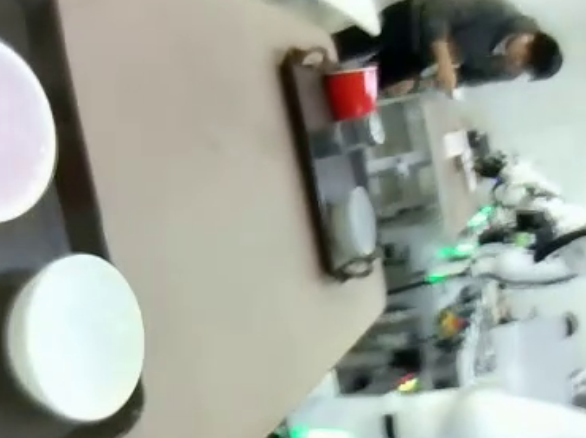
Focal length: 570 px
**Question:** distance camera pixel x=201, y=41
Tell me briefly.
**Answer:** It's roughly 0.66 m from the lens.

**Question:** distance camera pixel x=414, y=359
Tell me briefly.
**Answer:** It's roughly 2.40 m from the lens.

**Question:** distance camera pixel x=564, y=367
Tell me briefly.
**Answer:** It's roughly 2.70 m from the lens.

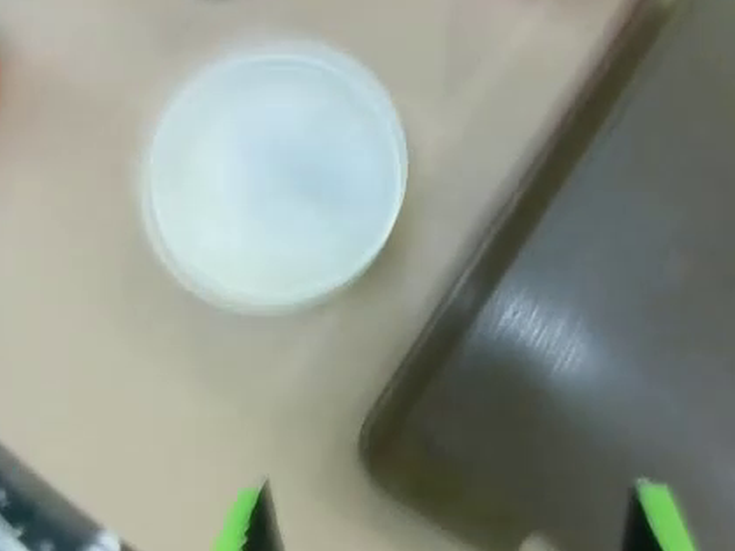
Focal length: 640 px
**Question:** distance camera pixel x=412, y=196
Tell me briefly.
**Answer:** It's roughly 0.31 m from the lens.

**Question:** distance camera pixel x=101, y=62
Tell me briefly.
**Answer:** It's roughly 0.32 m from the lens.

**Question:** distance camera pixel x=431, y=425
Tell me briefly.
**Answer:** It's roughly 0.31 m from the lens.

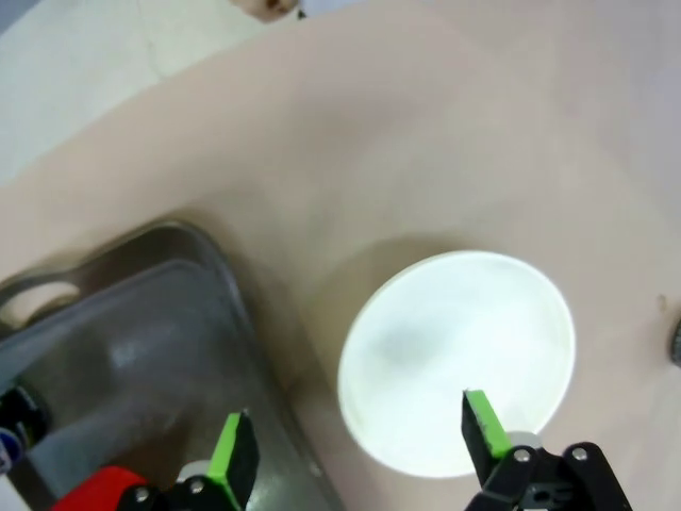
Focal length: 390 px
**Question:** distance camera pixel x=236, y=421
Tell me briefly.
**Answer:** It's roughly 0.12 m from the lens.

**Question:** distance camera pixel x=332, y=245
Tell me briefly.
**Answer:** It's roughly 0.20 m from the lens.

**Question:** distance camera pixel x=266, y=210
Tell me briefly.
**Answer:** It's roughly 0.19 m from the lens.

